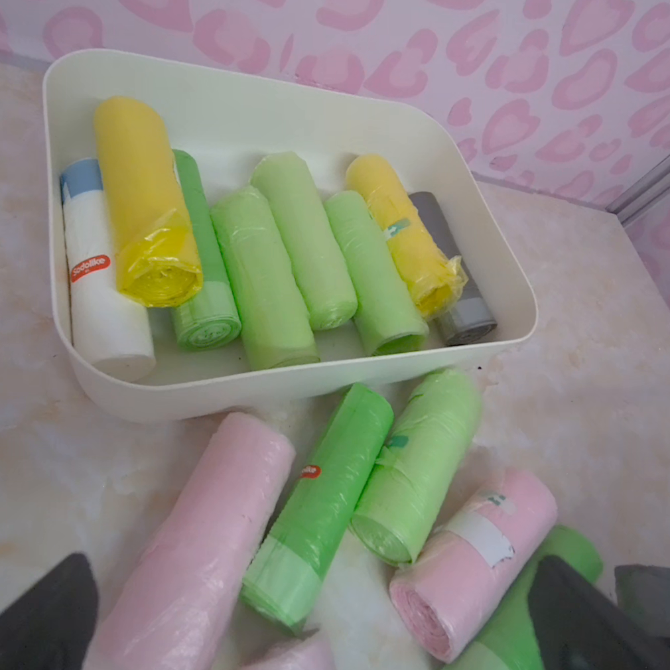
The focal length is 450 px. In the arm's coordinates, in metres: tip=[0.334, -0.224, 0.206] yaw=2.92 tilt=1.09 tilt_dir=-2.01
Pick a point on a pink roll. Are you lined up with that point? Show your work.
Pink roll: pixel (200, 564)
Spot straight below the gripper: (191, 611)
Error right in the image ≈ 0.002 m
Error up in the image ≈ 0.019 m
Image right, in the arm's axes = (cos(yaw), sin(yaw)) = (cos(2.92), sin(2.92)) = (-0.976, 0.220)
Image up, in the arm's axes = (-sin(yaw), cos(yaw)) = (-0.220, -0.976)
Move = error right × image right + error up × image up = 0.002 × (-0.976, 0.220) + 0.019 × (-0.220, -0.976) = (-0.006, -0.018) m
New position = tip + move = (0.334, -0.224) + (-0.006, -0.018) = (0.328, -0.242) m
Length of the move = √((-0.006)² + (-0.018)²) = 0.019 m
Lined up (within 0.02 m)? 0.019 < 0.02, so yes
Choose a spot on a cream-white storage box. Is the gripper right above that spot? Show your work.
Cream-white storage box: pixel (239, 399)
Spot straight below the gripper: (191, 611)
Error right in the image ≈ 0.015 m
Error up in the image ≈ 0.107 m
Image right, in the arm's axes = (cos(yaw), sin(yaw)) = (cos(2.92), sin(2.92)) = (-0.976, 0.220)
Image up, in the arm's axes = (-sin(yaw), cos(yaw)) = (-0.220, -0.976)
Move = error right × image right + error up × image up = 0.015 × (-0.976, 0.220) + 0.107 × (-0.220, -0.976) = (-0.038, -0.101) m
New position = tip + move = (0.334, -0.224) + (-0.038, -0.101) = (0.296, -0.325) m
Length of the move = √((-0.038)² + (-0.101)²) = 0.108 m
Lined up (within 0.02 m)? 0.108 ≥ 0.02, so no
